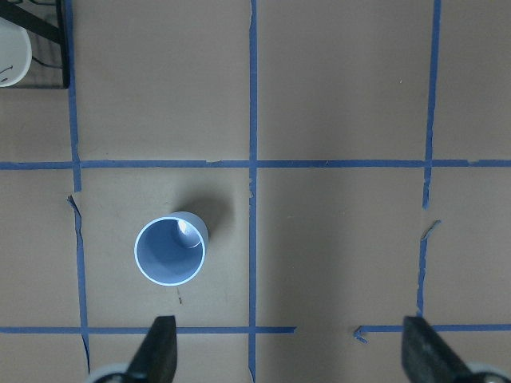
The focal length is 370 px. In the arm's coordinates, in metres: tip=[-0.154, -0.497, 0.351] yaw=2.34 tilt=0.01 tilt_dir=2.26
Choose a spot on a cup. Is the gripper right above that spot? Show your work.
Cup: at (171, 243)
Where the gripper would land: (264, 207)
Gap right in the image: about -0.130 m
Gap up in the image: about -0.049 m
Image right, in the arm's axes = (cos(yaw), sin(yaw)) = (cos(2.34), sin(2.34)) = (-0.696, 0.718)
Image up, in the arm's axes = (-sin(yaw), cos(yaw)) = (-0.718, -0.696)
Move = gap right * image right + gap up * image up = -0.130 * (-0.696, 0.718) + (-0.049) * (-0.718, -0.696) = (0.126, -0.059) m
New position = tip + move = (-0.154, -0.497) + (0.126, -0.059) = (-0.028, -0.556) m
Distance to move = sqrt(0.126^2 + (-0.059)^2) = 0.139 m
Lined up (within 0.02 m)? 0.139 >= 0.02, so no
